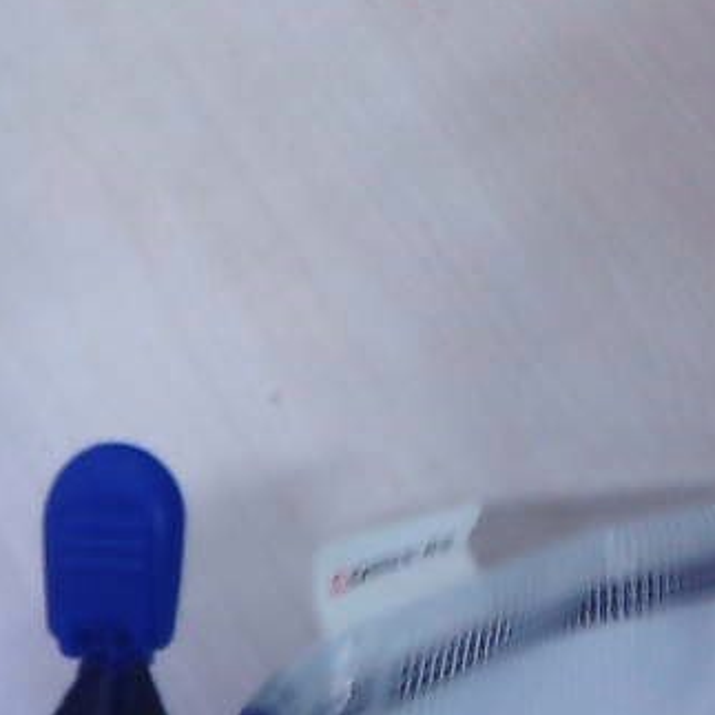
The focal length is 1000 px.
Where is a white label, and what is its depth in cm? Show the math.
Location: (379, 570)
Endpoints: (314, 594), (467, 536)
Apparent size = √((467 - 314)² + (594 - 536)²) = 164 px
Real size ≈ 4.0 cm
Depth = focal length · real size / apparent size = 1000 · 4.0 / 164 = 24.4 cm
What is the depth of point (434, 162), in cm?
26.3
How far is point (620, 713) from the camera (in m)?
0.24
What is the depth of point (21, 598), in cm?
24.8
